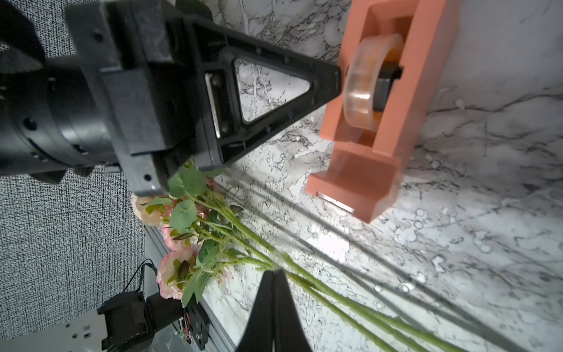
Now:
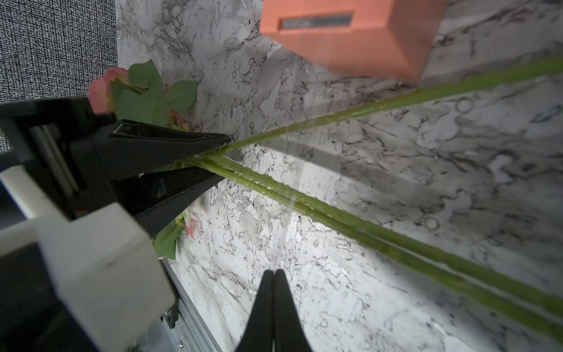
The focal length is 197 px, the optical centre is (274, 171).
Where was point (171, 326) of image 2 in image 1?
[202, 347]
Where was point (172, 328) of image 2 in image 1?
[202, 349]
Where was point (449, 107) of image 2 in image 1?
[411, 223]
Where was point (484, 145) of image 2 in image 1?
[429, 249]
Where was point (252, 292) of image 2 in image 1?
hidden
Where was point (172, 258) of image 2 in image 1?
[205, 288]
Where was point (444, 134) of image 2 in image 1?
[409, 238]
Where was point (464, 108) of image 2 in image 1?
[418, 226]
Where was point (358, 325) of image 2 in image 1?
out of view
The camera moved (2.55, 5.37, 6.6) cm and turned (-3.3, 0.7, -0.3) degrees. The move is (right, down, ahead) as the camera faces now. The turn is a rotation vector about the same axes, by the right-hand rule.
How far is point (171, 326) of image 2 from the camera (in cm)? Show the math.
Same point in image 1: (202, 347)
Lens distortion: small, but non-square pixels can throw off triangulation
Estimated depth ≈ 32.1 cm
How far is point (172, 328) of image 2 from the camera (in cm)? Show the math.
Same point in image 1: (202, 349)
Lens distortion: small, but non-square pixels can throw off triangulation
Estimated depth ≈ 32.6 cm
